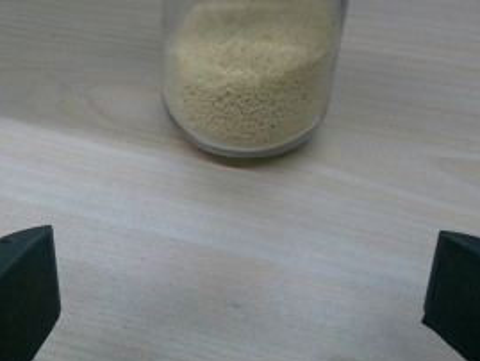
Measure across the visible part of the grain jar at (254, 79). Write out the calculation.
Real span ≈ 8.7 cm
Edge pixels: (163, 79), (332, 79)
Span in the image = 332 - 163 = 169 px
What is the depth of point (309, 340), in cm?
15.5
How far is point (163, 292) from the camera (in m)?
0.168
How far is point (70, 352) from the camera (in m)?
0.151
